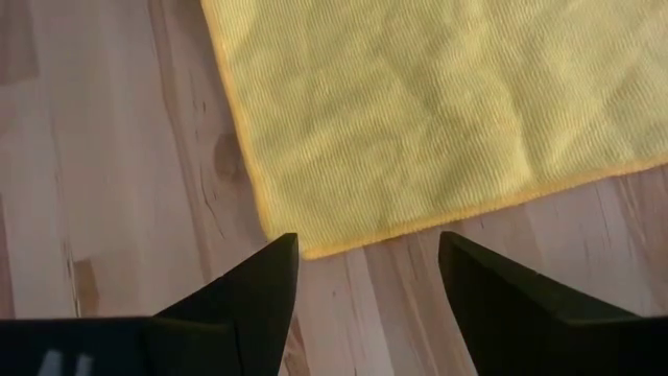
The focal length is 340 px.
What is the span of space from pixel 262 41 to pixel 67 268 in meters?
0.185

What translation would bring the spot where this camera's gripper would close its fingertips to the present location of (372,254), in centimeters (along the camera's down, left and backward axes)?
(1.7, -0.7, -7.5)

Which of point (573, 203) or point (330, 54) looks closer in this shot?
point (573, 203)

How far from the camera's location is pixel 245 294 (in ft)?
0.215

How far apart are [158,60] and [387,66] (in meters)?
0.146

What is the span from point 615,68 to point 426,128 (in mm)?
104

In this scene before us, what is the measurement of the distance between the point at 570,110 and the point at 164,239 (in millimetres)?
240

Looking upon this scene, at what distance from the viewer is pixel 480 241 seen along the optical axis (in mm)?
178

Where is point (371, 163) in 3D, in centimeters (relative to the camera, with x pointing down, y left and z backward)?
(-1.5, -1.8, -18.9)

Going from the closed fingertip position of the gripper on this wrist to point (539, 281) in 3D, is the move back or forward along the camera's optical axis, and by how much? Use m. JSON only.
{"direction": "back", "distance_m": 0.039}

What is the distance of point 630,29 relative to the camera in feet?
0.588

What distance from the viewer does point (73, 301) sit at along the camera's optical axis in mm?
203

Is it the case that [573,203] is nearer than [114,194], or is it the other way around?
[573,203]

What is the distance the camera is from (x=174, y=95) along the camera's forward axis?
21.0 cm

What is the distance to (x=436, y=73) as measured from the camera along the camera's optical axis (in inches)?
7.46

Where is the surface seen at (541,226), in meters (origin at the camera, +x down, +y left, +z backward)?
(0.019, -0.105, -0.174)

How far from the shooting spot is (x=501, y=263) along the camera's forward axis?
0.081m

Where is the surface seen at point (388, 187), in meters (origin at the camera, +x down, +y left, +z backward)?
(-0.001, -0.027, -0.187)

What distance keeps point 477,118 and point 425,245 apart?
0.247ft

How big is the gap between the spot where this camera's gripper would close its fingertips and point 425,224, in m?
0.081

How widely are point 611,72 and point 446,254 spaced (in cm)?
16.1

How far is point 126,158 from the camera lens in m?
0.209

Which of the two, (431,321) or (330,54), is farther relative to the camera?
(330,54)

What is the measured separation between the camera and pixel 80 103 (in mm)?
218

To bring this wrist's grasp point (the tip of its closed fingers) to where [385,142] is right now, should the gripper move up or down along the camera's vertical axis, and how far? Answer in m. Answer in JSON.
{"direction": "up", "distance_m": 0.045}
